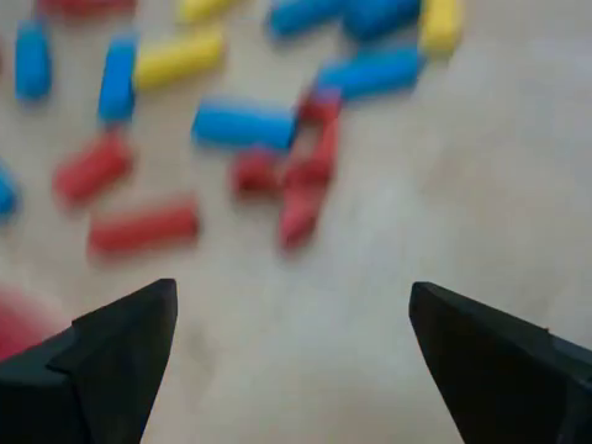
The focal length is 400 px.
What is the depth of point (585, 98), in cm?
28.0
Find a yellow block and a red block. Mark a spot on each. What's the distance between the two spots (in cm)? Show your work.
Yellow block: at (178, 59), depth ≈ 33.0 cm
Red block: at (99, 165), depth ≈ 30.1 cm
Gap across the image ≈ 10.7 cm
Depth gap = 33.0 − 30.1 = 2.9 cm
Straight-line distance = √(gap across the image² + depth gap²) = √(10.7² + 2.9²) = 11.1 cm
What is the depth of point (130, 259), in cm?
28.3
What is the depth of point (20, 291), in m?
0.29
